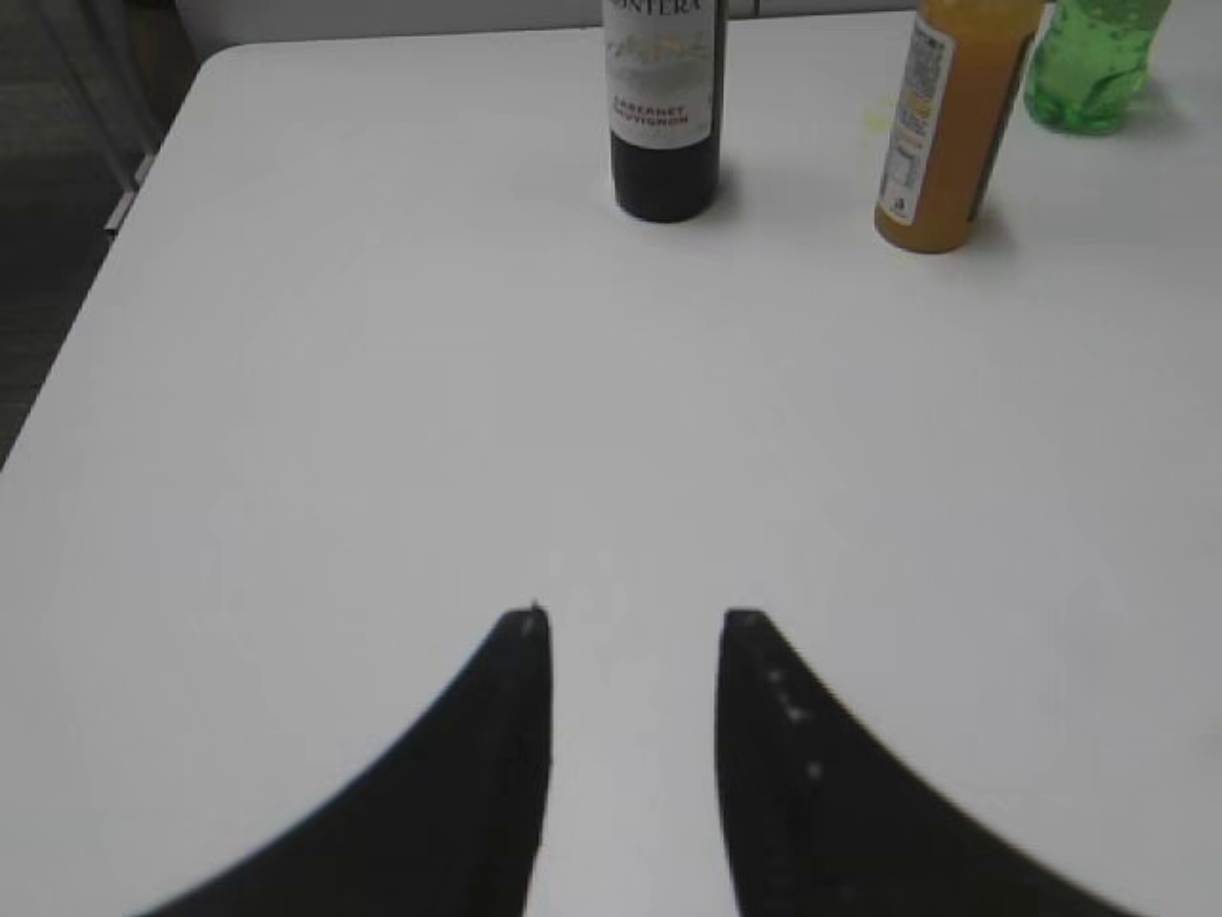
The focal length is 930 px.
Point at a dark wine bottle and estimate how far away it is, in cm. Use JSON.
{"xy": [663, 42], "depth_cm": 43.5}
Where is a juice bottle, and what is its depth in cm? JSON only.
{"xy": [969, 42], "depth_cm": 40.8}
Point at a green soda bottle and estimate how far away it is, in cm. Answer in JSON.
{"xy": [1089, 65], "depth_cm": 51.6}
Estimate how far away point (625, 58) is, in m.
0.447
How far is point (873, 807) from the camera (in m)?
0.075
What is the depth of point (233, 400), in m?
0.466
